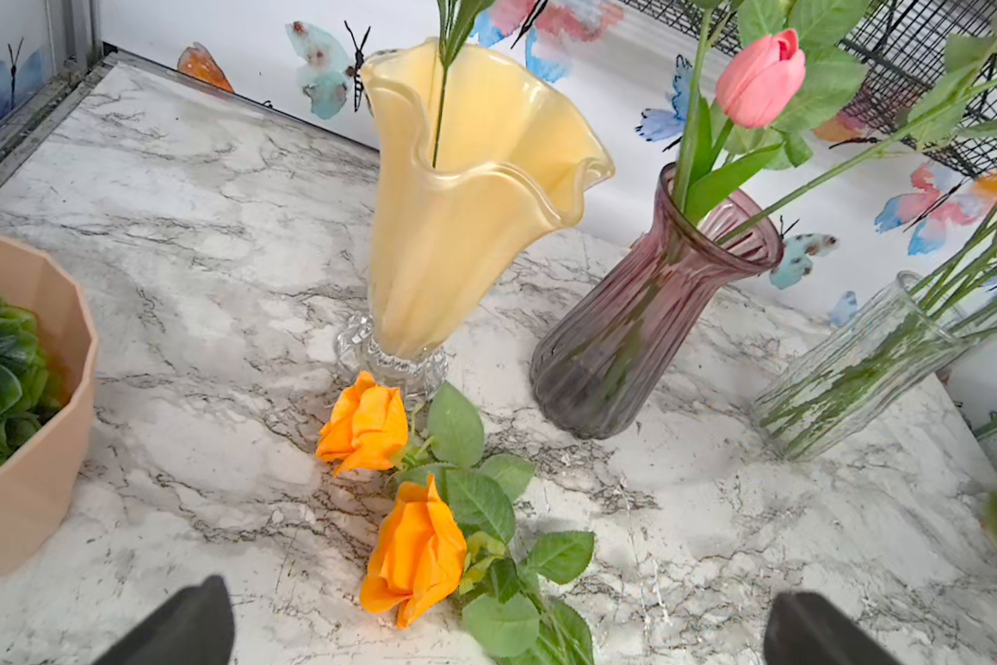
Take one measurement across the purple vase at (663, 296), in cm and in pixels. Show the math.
Actual size ≈ 21.9 cm
Endpoints: (568, 430), (738, 192)
Size in the image = √((738 − 568)² + (430 − 192)²) = 292 px
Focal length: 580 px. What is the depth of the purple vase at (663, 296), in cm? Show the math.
Depth = focal length × actual size ÷ size in the image = 580 × 21.9 ÷ 292 = 43.5 cm
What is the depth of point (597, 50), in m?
0.60
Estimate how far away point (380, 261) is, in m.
0.37
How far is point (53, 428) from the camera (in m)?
0.23
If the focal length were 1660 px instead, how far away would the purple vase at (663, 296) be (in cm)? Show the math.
Depth = focal length × actual size ÷ size in the image = 1660 × 21.9 ÷ 292 = 124.5 cm
